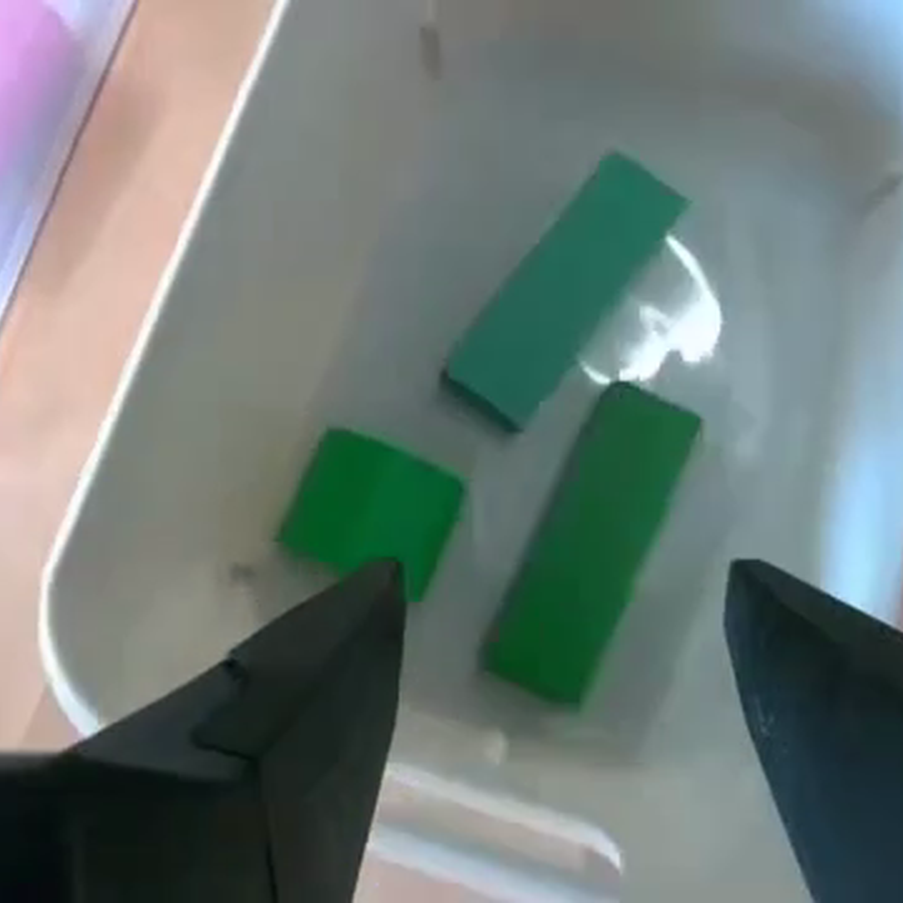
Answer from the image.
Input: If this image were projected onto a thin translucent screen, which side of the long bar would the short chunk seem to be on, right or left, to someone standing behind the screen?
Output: right
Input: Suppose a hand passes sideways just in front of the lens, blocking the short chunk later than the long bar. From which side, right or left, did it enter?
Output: right
